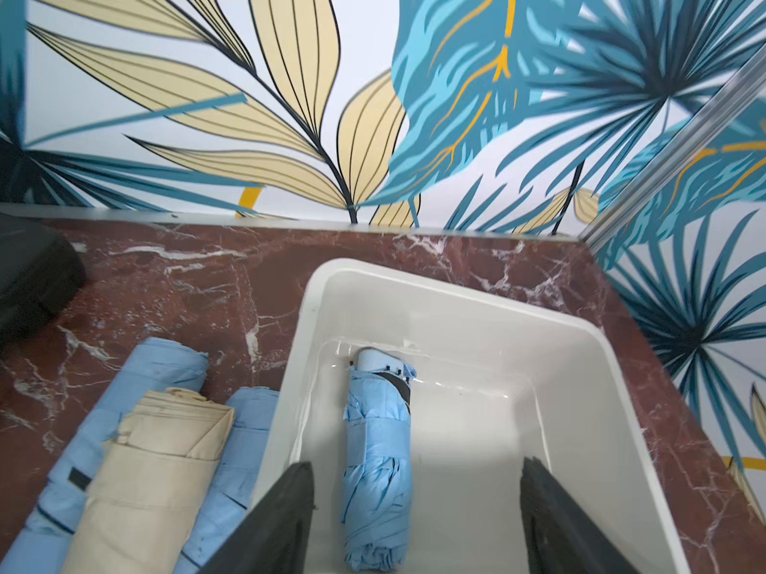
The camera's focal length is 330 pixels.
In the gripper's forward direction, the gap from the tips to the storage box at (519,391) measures 9.8 inches.
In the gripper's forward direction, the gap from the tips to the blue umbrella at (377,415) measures 6.1 inches.
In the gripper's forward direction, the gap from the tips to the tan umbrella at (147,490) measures 2.9 inches.
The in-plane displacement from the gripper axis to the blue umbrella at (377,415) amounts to 1.3 inches left and 5.6 inches down.
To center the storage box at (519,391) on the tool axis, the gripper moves 5.2 inches right and 8.0 inches down.
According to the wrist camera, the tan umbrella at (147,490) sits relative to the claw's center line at 4.6 inches down.
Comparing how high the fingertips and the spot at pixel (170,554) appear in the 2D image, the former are higher.
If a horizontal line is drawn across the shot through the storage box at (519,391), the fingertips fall below it.
